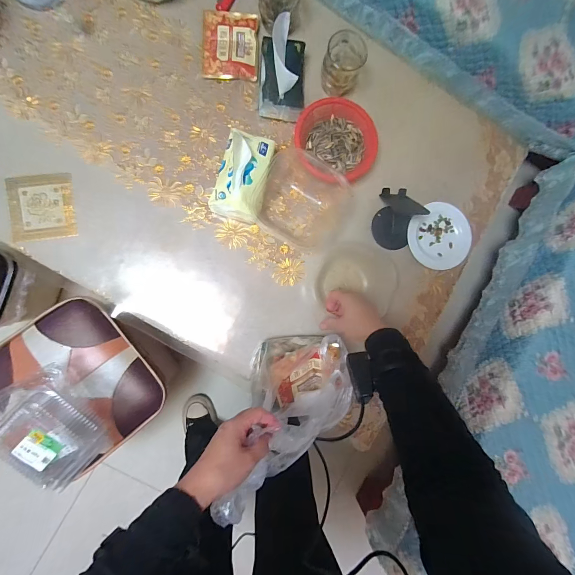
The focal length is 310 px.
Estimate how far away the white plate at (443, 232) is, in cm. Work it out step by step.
Endpoints: (439, 201), (439, 270)
True span ≈ 15.3 cm
Span in the image = 270 - 201 = 69 px
Distance = focal length * true span / span in the image = 310 * 15.3 / 69 = 68.7 cm
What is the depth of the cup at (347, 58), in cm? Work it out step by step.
Endpoints: (353, 30), (333, 96)
True span ≈ 14.0 cm
Span in the image = sqrt((353 - 333)^2 + (96 - 30)^2) = 69 px
Distance = focal length * true span / span in the image = 310 * 14.0 / 69 = 62.9 cm
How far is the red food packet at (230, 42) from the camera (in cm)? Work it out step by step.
Endpoints: (230, 12), (230, 80)
True span ≈ 14.1 cm
Span in the image = 80 - 12 = 68 px
Distance = focal length * true span / span in the image = 310 * 14.1 / 68 = 64.3 cm
